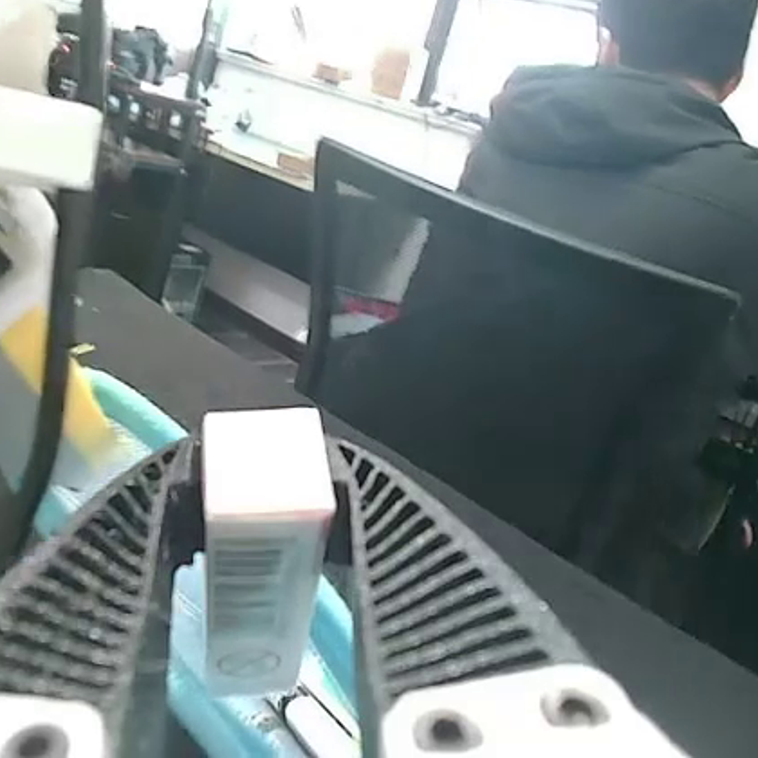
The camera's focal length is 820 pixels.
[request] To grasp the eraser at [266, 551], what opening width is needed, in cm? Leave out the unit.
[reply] 1.7
